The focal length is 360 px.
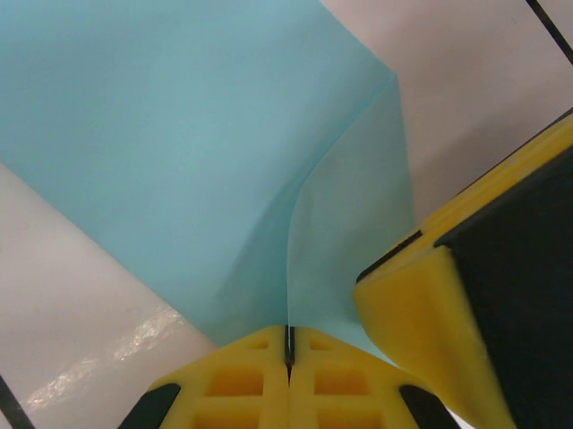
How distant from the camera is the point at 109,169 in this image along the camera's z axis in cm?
9.6

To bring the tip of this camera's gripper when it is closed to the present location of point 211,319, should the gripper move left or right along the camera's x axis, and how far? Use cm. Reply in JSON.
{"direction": "left", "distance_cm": 2.1}

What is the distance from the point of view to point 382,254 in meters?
0.104

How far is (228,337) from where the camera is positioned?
0.095m

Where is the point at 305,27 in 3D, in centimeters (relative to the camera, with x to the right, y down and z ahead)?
(0.7, -5.9, 11.0)

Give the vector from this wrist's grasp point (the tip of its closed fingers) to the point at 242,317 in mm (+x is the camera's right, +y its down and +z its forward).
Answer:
(-13, -7, 2)

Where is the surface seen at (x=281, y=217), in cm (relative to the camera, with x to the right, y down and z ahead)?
(-0.1, 0.0, 10.1)

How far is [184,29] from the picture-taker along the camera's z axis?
0.104 metres

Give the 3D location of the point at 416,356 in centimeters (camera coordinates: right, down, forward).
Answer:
(2.6, 2.8, 7.0)

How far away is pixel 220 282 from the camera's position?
0.316 feet

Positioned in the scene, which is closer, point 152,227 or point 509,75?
point 152,227

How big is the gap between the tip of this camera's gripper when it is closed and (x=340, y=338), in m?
0.015

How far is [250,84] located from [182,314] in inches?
2.69

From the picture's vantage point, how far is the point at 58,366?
88mm

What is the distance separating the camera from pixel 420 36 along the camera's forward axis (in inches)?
4.55

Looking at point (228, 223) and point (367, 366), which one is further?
point (228, 223)

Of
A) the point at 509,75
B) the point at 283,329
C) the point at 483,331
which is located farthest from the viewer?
the point at 509,75

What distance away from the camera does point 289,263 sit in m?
0.100

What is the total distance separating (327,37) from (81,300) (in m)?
0.104

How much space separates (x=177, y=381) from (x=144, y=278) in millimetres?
36

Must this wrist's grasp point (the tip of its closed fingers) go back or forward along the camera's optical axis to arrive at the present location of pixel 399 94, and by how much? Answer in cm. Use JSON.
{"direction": "forward", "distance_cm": 1.8}

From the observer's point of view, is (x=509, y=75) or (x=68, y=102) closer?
(x=68, y=102)

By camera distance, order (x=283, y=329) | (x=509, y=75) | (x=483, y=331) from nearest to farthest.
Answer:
(x=483, y=331) < (x=283, y=329) < (x=509, y=75)

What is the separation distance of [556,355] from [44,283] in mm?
108

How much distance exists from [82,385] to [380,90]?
118mm

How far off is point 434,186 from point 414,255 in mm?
53

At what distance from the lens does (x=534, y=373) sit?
5.1cm
